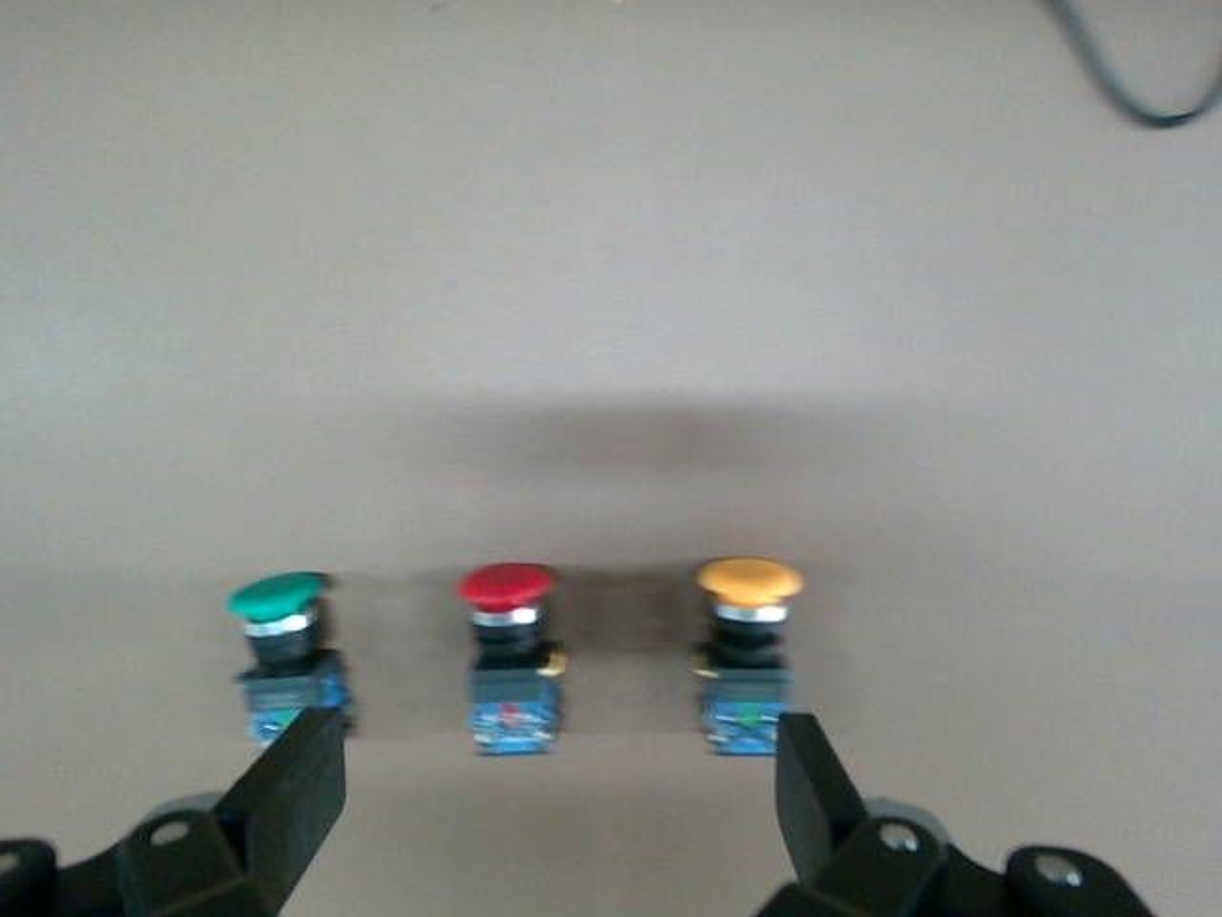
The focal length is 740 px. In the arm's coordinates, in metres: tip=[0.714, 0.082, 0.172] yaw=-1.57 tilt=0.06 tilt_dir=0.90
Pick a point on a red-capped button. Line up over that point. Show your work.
Red-capped button: at (503, 587)
Where the gripper would land: (607, 563)
Gap right in the image ≈ -0.043 m
Gap up in the image ≈ -0.005 m
Image right, in the arm's axes = (cos(yaw), sin(yaw)) = (cos(-1.57), sin(-1.57)) = (0.001, -1.000)
Image up, in the arm's axes = (-sin(yaw), cos(yaw)) = (1.000, 0.001)
Move = gap right · image right + gap up · image up = -0.043 · (0.001, -1.000) + (-0.005) · (1.000, 0.001) = (-0.005, 0.043) m
New position = tip + move = (0.714, 0.082) + (-0.005, 0.043) = (0.709, 0.125) m
Distance to move = √((-0.005)² + 0.043²) = 0.043 m
Lined up to begin with (within 0.02 m)? 0.043 ≥ 0.02, so no
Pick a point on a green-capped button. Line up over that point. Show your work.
Green-capped button: at (270, 600)
Where the gripper would land: (607, 563)
Gap right in the image ≈ -0.142 m
Gap up in the image ≈ -0.009 m
Image right, in the arm's axes = (cos(yaw), sin(yaw)) = (cos(-1.57), sin(-1.57)) = (0.001, -1.000)
Image up, in the arm's axes = (-sin(yaw), cos(yaw)) = (1.000, 0.001)
Move = gap right · image right + gap up · image up = -0.142 · (0.001, -1.000) + (-0.009) · (1.000, 0.001) = (-0.009, 0.142) m
New position = tip + move = (0.714, 0.082) + (-0.009, 0.142) = (0.705, 0.224) m
Distance to move = √((-0.009)² + 0.142²) = 0.142 m
Lined up to begin with (within 0.02 m)? 0.142 ≥ 0.02, so no
